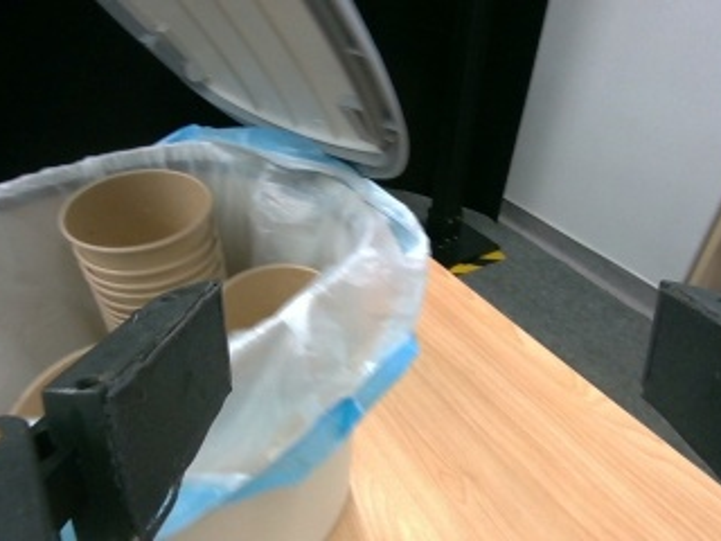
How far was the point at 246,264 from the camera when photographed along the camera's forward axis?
0.33 meters

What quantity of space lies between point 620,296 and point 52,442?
68.75 inches

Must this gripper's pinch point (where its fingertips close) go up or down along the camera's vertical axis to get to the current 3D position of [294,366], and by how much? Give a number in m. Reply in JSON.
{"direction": "down", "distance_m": 0.030}

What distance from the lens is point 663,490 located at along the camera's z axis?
1.246 ft

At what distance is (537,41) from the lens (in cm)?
132.3

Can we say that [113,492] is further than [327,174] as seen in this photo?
No

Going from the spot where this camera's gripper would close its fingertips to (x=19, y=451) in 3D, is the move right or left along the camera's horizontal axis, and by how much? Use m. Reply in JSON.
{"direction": "left", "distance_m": 0.054}

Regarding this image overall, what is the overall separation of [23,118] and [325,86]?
92.3 cm

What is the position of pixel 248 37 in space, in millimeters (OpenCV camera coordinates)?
(-50, -106, 225)

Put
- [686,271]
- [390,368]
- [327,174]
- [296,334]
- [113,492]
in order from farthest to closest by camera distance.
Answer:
[686,271] → [327,174] → [390,368] → [296,334] → [113,492]

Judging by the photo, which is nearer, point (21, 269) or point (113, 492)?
point (113, 492)

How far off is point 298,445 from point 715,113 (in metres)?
1.44

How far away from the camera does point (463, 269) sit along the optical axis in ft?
5.54

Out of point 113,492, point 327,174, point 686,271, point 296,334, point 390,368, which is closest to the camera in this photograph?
point 113,492

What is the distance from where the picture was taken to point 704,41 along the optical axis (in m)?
1.15

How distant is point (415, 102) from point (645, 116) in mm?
684

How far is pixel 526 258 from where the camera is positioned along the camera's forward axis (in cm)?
174.8

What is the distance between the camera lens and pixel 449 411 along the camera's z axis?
447mm

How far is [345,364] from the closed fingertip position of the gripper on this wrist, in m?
0.11

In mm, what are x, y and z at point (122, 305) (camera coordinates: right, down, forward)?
(-126, 19, 270)

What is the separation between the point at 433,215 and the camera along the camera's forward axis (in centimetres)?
177.6

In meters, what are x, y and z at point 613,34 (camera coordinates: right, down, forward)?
(0.722, -0.671, 1.339)

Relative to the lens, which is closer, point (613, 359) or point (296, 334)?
point (296, 334)

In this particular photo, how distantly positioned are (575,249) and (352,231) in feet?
5.32

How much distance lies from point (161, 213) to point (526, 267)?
5.130 feet

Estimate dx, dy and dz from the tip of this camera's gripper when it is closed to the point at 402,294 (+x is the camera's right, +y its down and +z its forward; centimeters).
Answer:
(0.4, 0.5, 12.2)

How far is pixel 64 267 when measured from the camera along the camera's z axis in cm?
30.0
